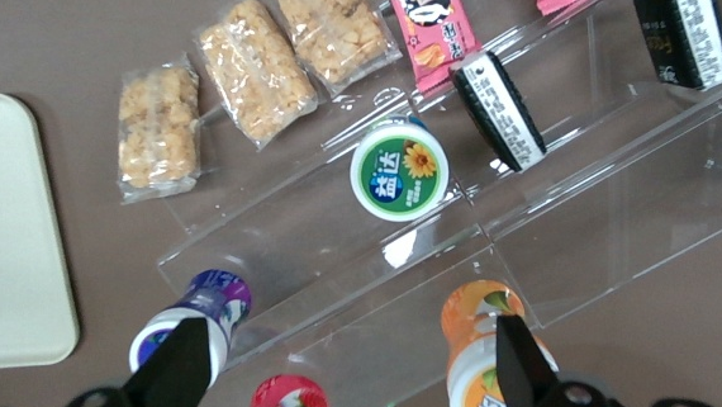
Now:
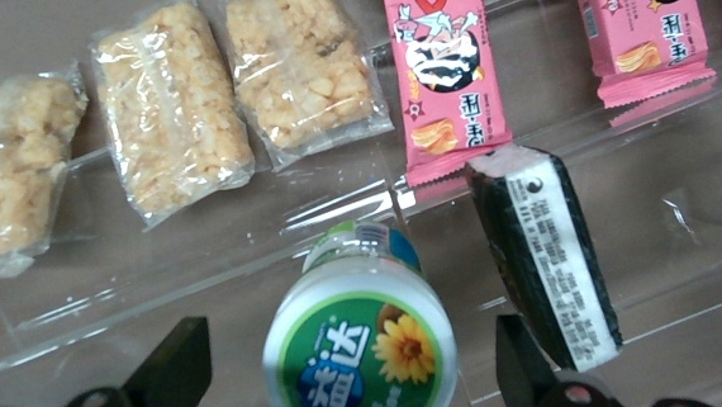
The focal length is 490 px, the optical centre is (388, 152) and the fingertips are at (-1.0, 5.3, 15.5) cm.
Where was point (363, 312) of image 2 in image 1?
[395, 145]
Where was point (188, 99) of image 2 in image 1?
[267, 62]
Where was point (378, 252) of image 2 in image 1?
[399, 120]
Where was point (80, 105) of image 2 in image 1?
[195, 81]
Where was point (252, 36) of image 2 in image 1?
[299, 12]
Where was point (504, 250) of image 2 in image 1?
[472, 111]
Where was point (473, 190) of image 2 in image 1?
[452, 82]
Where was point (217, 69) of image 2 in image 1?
[280, 39]
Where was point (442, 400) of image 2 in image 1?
[442, 184]
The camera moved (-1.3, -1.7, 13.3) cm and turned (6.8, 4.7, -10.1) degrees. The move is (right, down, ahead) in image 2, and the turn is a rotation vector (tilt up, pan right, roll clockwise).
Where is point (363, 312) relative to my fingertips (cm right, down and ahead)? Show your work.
Same point in image 1: (395, 145)
Lens distortion: small
Corrected for the turn = (395, 145) rotated by (-6.8, -4.7, 10.1) degrees = (351, 201)
Disparity in y = 201 - 312 = -111 px
Pixels from centre = 201 - 152 = 49 px
Depth = (focal length * move down - pixels from centre * move ahead) / disparity = (490 * (-1.7) - 49 * 13.3) / (-111) = (-833 - 651.7) / (-111) = -1484.7 / (-111) = 13.4 cm
Right of the camera = (x - centre x) * depth / focal length = (363 - 388) * 13.4 / 490 = -0.7 cm
Down from the camera = (y - centre y) * depth / focal length = (312 - 152) * 13.4 / 490 = 4.4 cm
From the fingertips = (right, down, depth) - fingertips = (-0.7, 4.4, 13.4) - (-1.0, 5.3, 15.5) = (0.3, -0.9, -2.1) cm
Would the fingertips close on that exact spot? maybe
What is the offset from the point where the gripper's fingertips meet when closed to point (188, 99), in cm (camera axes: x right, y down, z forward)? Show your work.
Same point in image 1: (267, 62)
Lens distortion: small
Corrected for the turn = (267, 62) rotated by (-6.8, -4.7, 10.1) degrees = (239, 96)
Disparity in x = 239 - 188 = 51 px
Pixels from centre = 239 - 388 = -149 px
Depth = (focal length * move right - pixels from centre * move ahead) / disparity = (490 * (-1.3) - (-149) * 13.3) / 51 = (-637 - (-1981.7)) / 51 = 1344.7 / 51 = 26.4 cm
Right of the camera = (x - centre x) * depth / focal length = (188 - 388) * 26.4 / 490 = -10.8 cm
Down from the camera = (y - centre y) * depth / focal length = (99 - 152) * 26.4 / 490 = -2.9 cm
From the fingertips = (right, down, depth) - fingertips = (-10.8, -2.9, 26.4) - (-1.0, 5.3, 15.5) = (-9.8, -8.2, 10.9) cm
Would the fingertips close on that exact spot? no
